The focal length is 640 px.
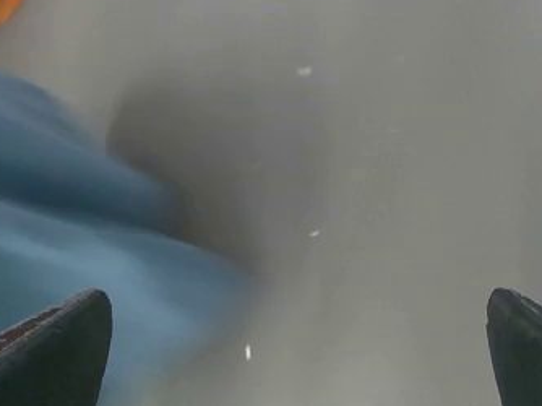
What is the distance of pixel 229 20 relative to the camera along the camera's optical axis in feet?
1.511

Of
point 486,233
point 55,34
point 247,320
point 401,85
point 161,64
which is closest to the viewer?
point 486,233

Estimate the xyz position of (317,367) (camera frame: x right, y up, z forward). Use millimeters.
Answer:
(28, -100, 384)

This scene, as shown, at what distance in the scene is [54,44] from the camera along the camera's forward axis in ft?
1.884

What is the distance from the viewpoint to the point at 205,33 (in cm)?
47.2

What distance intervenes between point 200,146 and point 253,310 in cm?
12.5

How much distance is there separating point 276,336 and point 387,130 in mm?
146

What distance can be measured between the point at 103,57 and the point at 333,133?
0.774 ft

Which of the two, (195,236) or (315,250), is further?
(195,236)

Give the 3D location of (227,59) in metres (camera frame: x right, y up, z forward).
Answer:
(-0.030, 0.102, 0.457)

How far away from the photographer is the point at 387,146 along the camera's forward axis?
1.235 ft

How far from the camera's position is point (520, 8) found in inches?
13.42

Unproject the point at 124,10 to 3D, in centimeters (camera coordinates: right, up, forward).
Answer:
(-11.9, 15.6, 52.7)

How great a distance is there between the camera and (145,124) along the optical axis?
496mm

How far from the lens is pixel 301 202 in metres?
0.406

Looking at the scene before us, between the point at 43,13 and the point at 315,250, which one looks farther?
the point at 43,13

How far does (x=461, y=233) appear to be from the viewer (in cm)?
34.4

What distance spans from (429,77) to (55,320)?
29.6cm

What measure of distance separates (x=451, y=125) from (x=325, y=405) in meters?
0.181

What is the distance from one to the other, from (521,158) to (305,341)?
16.8 cm

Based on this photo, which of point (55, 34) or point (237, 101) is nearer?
point (237, 101)

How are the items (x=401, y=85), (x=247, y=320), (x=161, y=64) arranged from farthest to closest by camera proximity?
(x=161, y=64), (x=247, y=320), (x=401, y=85)

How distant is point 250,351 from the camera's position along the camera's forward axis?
0.414 metres
